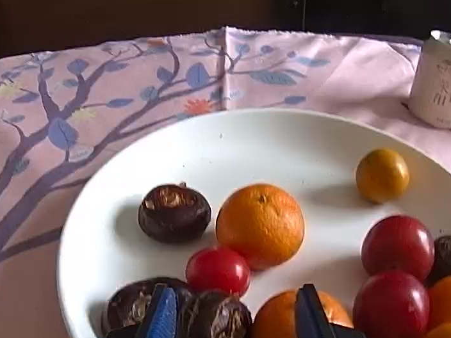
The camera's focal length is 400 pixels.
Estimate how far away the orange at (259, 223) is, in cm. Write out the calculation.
True size: about 4.6 cm
Opposite edges: (226, 199), (297, 250)
Size in pixels = sqrt((297 - 226)^2 + (250 - 199)^2) = 87 px
Depth = focal length * true size / size in pixels = 400 * 4.6 / 87 = 21.1 cm
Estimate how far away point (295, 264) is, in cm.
22.2
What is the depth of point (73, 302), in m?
0.160
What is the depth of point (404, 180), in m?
0.247
